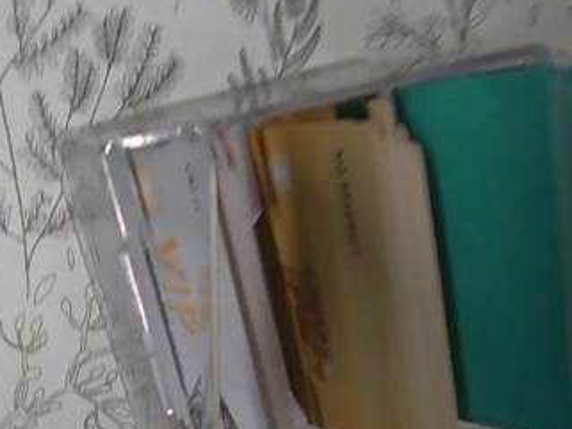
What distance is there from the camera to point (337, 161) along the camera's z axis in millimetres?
159

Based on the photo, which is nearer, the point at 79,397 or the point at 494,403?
the point at 494,403

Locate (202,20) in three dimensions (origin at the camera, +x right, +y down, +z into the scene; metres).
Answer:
(-0.024, -0.055, 0.204)

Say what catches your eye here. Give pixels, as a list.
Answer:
- thin credit card (214, 331)
- clear tray (97, 214)

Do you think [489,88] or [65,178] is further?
[65,178]

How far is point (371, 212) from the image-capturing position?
15.6 centimetres

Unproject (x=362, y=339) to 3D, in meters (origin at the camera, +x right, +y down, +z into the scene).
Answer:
(0.018, 0.031, 0.171)

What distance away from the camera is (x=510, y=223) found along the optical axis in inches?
6.33

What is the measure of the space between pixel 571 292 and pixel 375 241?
4.4 cm

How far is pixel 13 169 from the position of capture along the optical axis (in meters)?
0.202

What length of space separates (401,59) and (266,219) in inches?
2.82

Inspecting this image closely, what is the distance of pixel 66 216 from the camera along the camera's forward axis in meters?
0.208

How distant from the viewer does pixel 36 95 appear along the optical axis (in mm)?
199

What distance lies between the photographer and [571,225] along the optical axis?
15.4 cm

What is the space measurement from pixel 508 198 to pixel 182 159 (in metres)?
0.073

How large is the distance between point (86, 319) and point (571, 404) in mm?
139

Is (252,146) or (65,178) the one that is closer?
(252,146)

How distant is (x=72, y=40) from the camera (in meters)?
0.198
